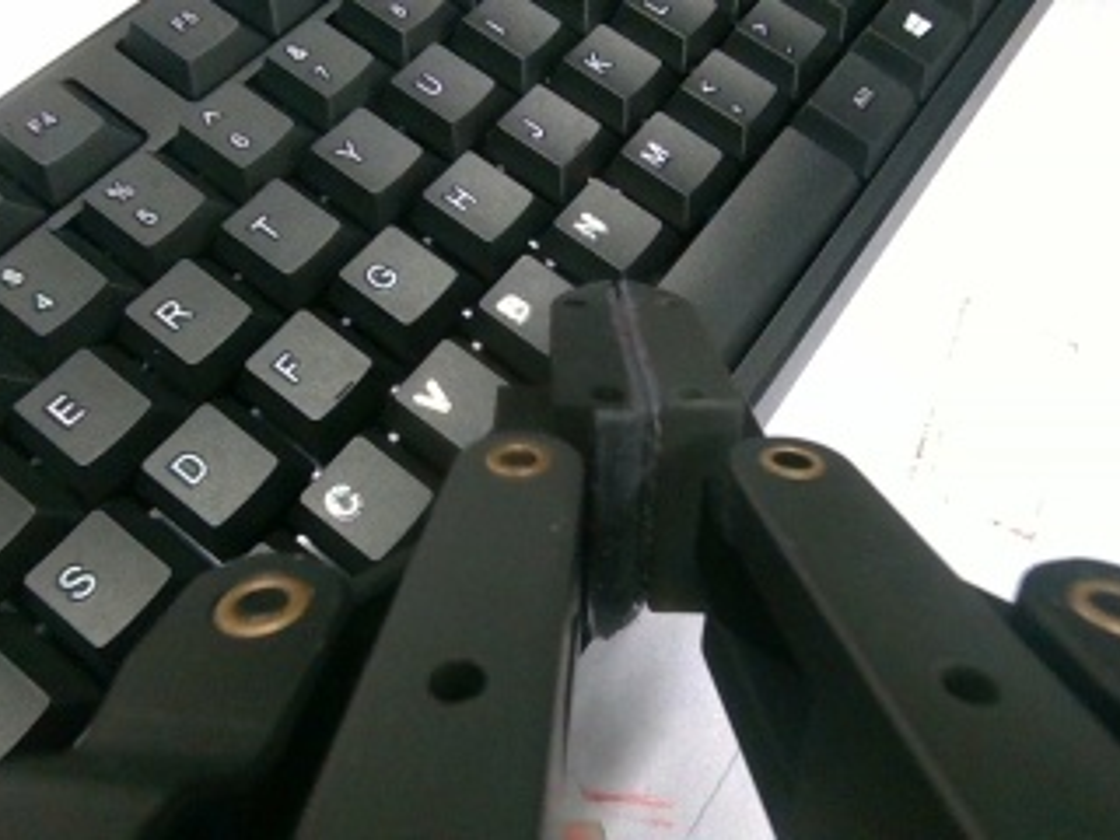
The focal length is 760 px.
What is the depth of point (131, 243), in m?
0.112
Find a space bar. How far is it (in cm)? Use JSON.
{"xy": [771, 239], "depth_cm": 12.5}
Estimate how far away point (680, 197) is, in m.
0.124
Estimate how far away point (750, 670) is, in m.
0.077
